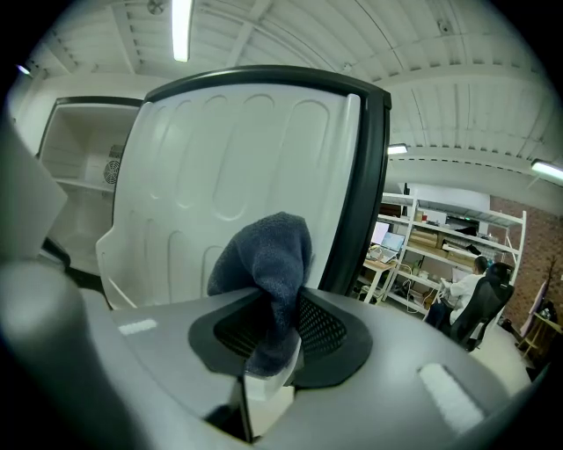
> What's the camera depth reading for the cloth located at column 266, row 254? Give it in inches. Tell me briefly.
The depth is 2.9 in.
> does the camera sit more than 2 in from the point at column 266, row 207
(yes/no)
Yes.
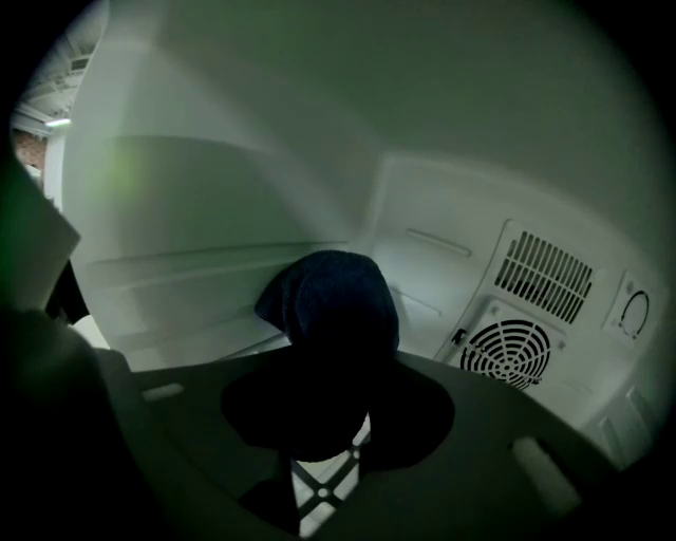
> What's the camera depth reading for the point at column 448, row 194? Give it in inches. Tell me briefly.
The depth is 4.0 in.
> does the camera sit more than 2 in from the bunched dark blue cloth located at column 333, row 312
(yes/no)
Yes.
